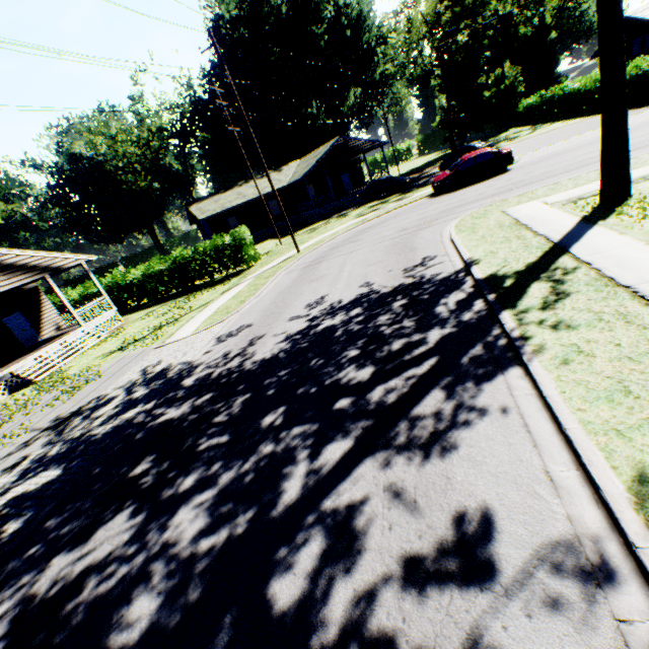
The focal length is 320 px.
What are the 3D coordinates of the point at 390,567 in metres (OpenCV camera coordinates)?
(0.69, 2.52, 3.37)

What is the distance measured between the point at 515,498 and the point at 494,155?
22.4 meters

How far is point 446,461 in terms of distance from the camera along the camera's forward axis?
13.8 ft

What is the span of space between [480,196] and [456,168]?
5113 millimetres

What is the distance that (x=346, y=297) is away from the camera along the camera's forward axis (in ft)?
35.6

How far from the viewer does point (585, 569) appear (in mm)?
2830

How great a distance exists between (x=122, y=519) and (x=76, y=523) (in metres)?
1.09

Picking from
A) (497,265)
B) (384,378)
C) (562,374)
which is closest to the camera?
(562,374)

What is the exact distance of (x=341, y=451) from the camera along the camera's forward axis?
4996 millimetres

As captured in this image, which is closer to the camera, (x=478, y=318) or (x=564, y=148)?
(x=478, y=318)

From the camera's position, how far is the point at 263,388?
297 inches

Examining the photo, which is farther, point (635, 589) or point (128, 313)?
point (128, 313)

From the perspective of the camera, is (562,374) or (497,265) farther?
(497,265)

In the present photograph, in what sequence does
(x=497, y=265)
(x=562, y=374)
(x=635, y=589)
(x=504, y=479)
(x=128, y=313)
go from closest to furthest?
(x=635, y=589) → (x=504, y=479) → (x=562, y=374) → (x=497, y=265) → (x=128, y=313)

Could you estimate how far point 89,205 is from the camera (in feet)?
188

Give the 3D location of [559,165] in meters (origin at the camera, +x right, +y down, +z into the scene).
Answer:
(11.96, -8.08, 16.53)

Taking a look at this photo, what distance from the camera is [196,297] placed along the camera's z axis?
20625mm

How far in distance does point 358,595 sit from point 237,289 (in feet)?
53.1

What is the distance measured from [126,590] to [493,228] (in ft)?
42.6

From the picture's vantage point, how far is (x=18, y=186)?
255 ft

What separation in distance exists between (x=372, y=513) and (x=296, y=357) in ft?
15.7

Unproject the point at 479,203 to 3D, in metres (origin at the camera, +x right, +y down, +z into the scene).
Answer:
(7.45, -5.84, 15.63)

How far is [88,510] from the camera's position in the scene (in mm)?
5914
